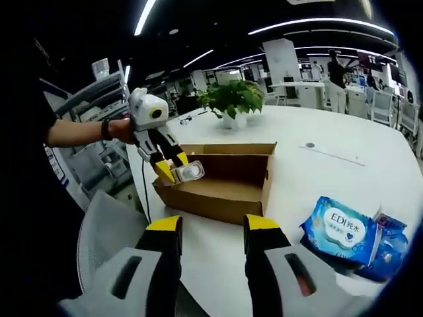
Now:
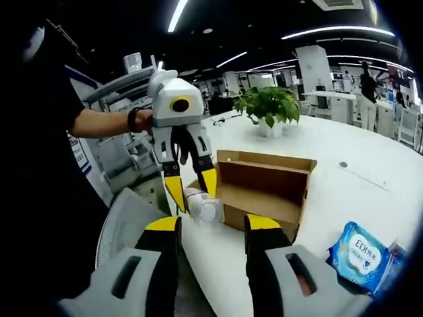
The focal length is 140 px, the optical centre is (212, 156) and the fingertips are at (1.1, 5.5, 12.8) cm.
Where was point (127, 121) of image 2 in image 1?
[101, 130]
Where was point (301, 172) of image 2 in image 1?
[261, 155]
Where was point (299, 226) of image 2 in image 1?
[262, 205]
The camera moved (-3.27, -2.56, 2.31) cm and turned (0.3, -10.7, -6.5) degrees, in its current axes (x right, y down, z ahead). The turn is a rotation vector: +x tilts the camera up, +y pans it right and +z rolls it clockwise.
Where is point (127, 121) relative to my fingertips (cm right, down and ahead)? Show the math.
In image 1: (101, 130)
Lens distortion: too large to triangulate
Depth ≈ 25.2 cm
Right of the camera ≈ -17.9 cm
Down from the camera ≈ -7.4 cm
Offset = (right, down, depth) - fingertips = (-17.9, -7.4, 25.2) - (1.1, 5.5, 12.8) = (-19.0, -12.9, 12.4) cm
Between the fingers? no
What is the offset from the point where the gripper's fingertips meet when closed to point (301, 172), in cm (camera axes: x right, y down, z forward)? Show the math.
In image 1: (261, 155)
Lens distortion: too large to triangulate
Depth ≈ 29.4 cm
Right of the camera ≈ 22.1 cm
Down from the camera ≈ 4.1 cm
Offset = (right, down, depth) - fingertips = (22.1, 4.1, 29.4) - (1.1, 5.5, 12.8) = (21.0, -1.4, 16.6) cm
Between the fingers? no
